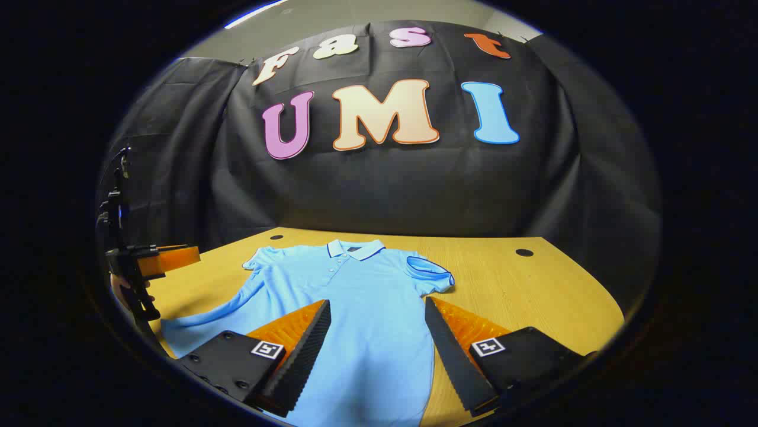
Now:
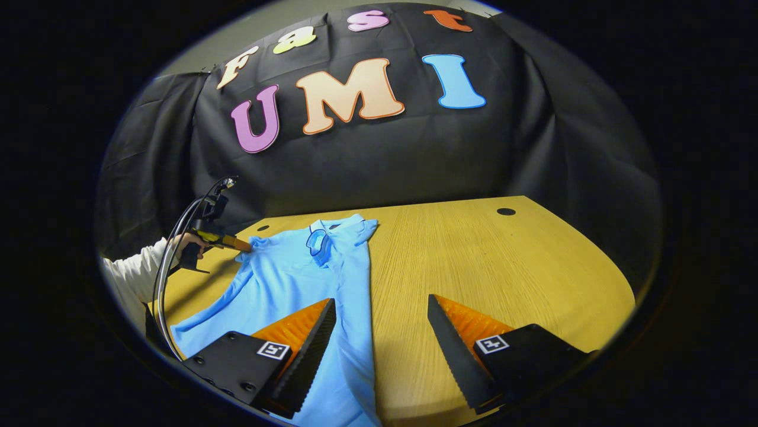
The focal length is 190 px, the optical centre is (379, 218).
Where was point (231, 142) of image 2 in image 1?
[258, 143]
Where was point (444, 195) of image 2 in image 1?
[464, 228]
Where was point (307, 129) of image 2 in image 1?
[337, 144]
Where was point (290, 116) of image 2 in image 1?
[322, 127]
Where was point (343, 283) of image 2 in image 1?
[361, 311]
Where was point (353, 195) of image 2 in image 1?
[374, 218]
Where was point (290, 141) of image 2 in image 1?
[318, 154]
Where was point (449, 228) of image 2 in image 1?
[469, 264]
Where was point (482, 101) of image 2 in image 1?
[515, 137]
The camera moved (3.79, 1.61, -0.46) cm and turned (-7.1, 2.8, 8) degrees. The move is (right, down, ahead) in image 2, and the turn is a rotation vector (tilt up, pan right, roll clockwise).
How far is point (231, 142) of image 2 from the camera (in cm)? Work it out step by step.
In image 1: (258, 143)
Lens distortion: too large to triangulate
Depth ≈ 59.1 cm
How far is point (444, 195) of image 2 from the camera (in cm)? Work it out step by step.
In image 1: (464, 228)
Lens distortion: small
Without the rotation = (464, 228) rotated by (7.1, -2.8, -8) degrees = (452, 193)
Disparity in x = 452 - 444 = 8 px, too small to triangulate
Depth ≈ 61.7 cm
